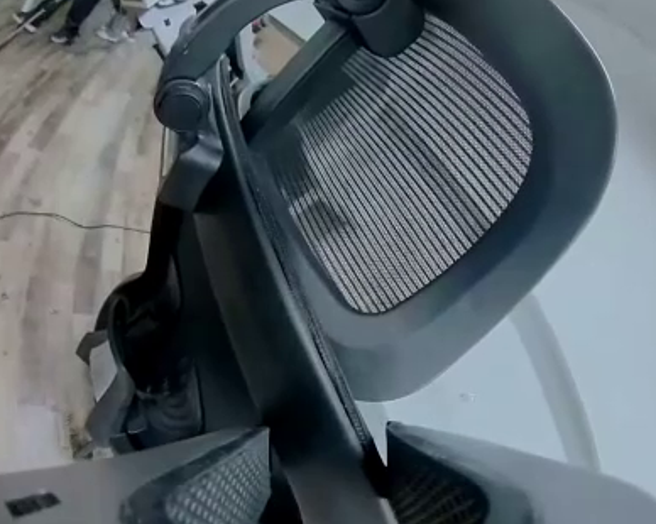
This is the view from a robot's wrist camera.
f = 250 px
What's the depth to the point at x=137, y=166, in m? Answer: Maybe 1.374 m.
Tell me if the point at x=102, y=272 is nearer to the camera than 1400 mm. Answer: yes
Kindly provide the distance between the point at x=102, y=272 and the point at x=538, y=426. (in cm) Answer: Best guess: 231.7 cm.
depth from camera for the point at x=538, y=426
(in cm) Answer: Looks like 98.1 cm.
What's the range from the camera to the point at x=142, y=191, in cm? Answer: Somewhere near 131.1 cm.
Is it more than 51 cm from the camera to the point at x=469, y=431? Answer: yes
